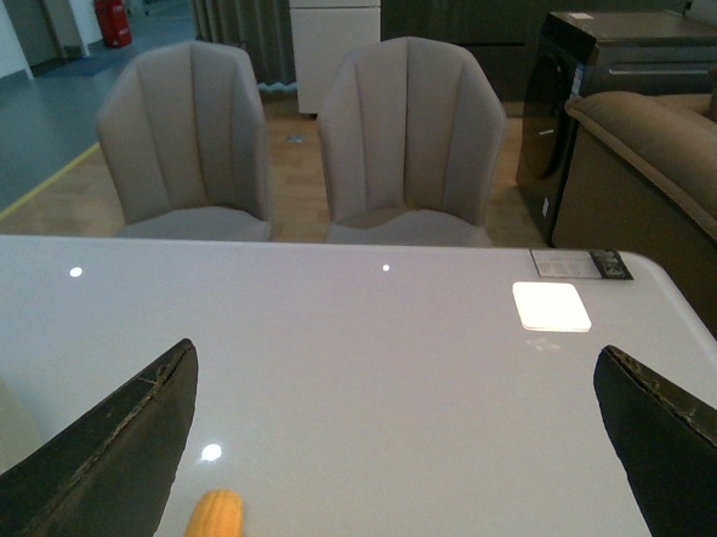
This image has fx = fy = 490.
From the current fingertip position, the corn is reached by moving 0.117 metres left, 0.297 metres down and 0.143 metres forward.
